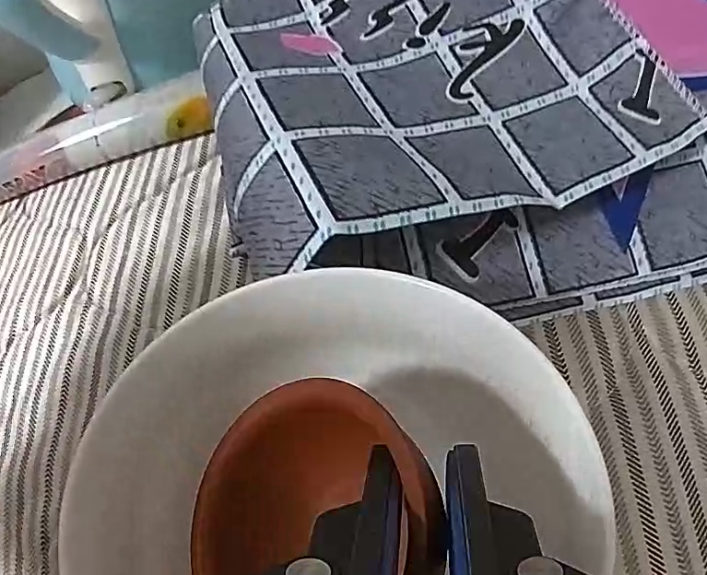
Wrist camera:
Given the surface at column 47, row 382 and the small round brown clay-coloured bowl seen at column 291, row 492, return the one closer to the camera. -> small round brown clay-coloured bowl seen at column 291, row 492
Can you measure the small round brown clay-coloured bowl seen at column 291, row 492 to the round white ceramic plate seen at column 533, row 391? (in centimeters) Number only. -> 6.0
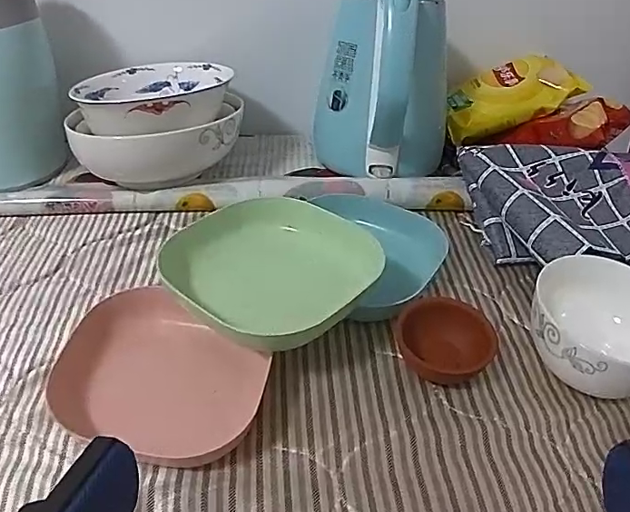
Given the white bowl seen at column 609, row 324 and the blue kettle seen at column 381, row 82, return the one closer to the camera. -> white bowl
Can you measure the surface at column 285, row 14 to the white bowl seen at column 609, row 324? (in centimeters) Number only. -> 49.5
